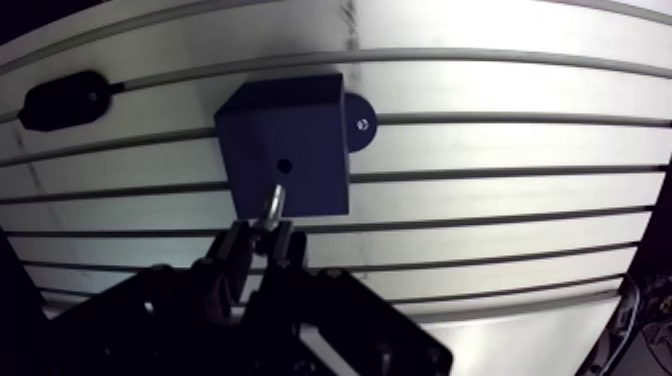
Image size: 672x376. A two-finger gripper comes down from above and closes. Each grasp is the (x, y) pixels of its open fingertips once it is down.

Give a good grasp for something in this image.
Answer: [[42, 64], [74, 143]]

